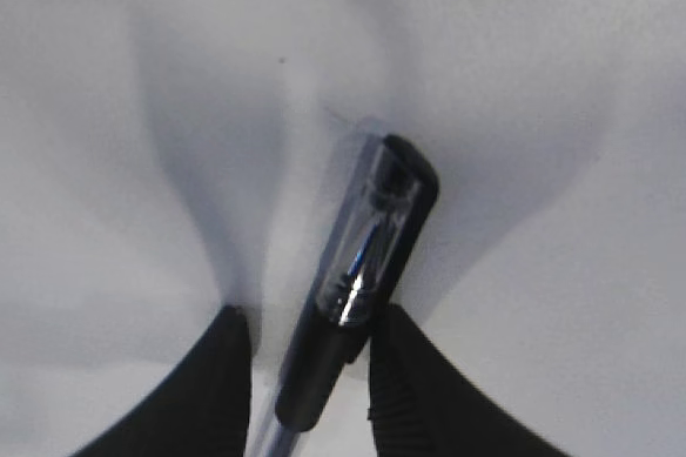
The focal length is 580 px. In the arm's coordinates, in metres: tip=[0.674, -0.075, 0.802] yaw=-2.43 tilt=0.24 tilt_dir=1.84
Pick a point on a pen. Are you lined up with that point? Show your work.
Pen: pixel (350, 295)
Spot straight below the gripper: (306, 323)
Gap right in the image ≈ 0.009 m
Gap up in the image ≈ 0.013 m
Image right, in the arm's axes = (cos(yaw), sin(yaw)) = (cos(-2.43), sin(-2.43)) = (-0.757, -0.653)
Image up, in the arm's axes = (-sin(yaw), cos(yaw)) = (0.653, -0.757)
Move = gap right × image right + gap up × image up = 0.009 × (-0.757, -0.653) + 0.013 × (0.653, -0.757) = (0.002, -0.016) m
New position = tip + move = (0.674, -0.075) + (0.002, -0.016) = (0.676, -0.091) m
Distance to move = √(0.002² + (-0.016)²) = 0.016 m
Lined up (within 0.02 m)? 0.016 < 0.02, so yes
